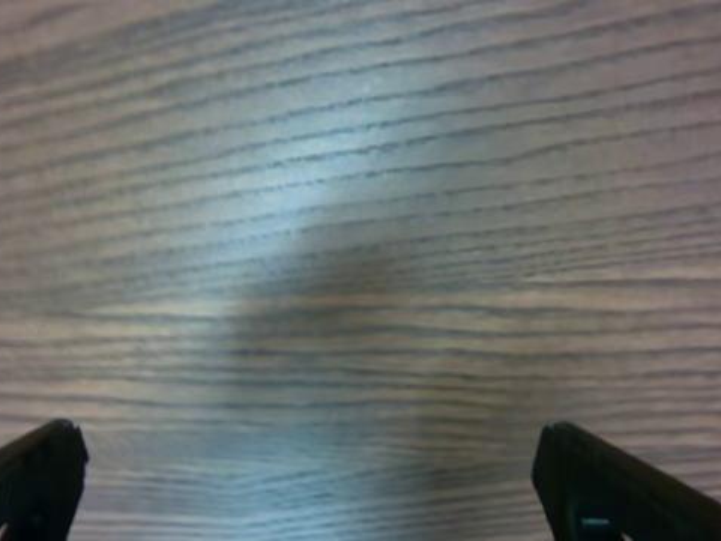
> What's the as-the-crow-flies distance from the surface at (104, 182) to the surface at (367, 268)?
approximately 4.3 inches
> From the camera, how far is the surface at (356, 197)?
approximately 7.5 inches
> For this image, determine the depth of the surface at (60, 338).
approximately 7.4 inches
> what is distance of the surface at (159, 349) to the camera
approximately 7.5 inches
> Can you measure the surface at (60, 338) to the surface at (337, 439)?
approximately 4.7 inches
> Are the camera and the surface at (337, 439) separated by more than 14 inches? (Y/N)
N
> How far from the camera would you say the surface at (11, 391) is?
approximately 7.4 inches
